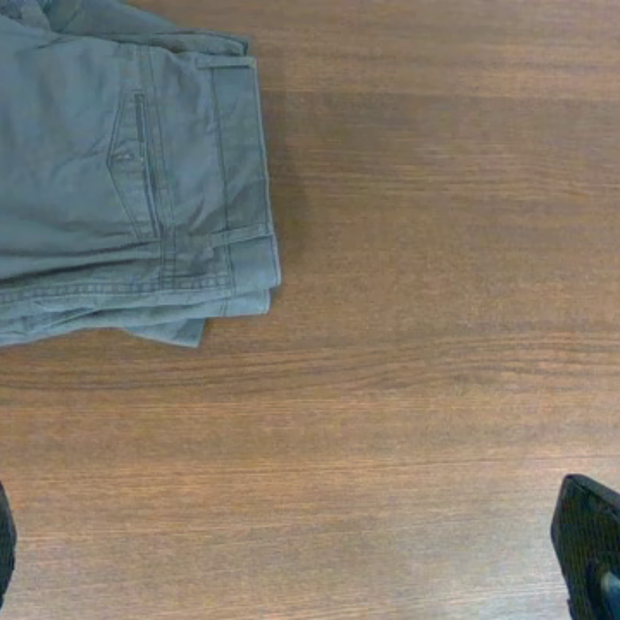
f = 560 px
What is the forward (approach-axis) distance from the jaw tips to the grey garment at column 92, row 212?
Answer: Along where the gripper points, the separation between its tips and the grey garment at column 92, row 212 is 35.8 cm.
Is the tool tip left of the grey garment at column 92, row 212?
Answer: no
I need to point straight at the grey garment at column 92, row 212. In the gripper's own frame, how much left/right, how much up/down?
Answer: The in-plane displacement from the gripper axis to the grey garment at column 92, row 212 amounts to 15.5 cm to the left and 5.2 cm down.
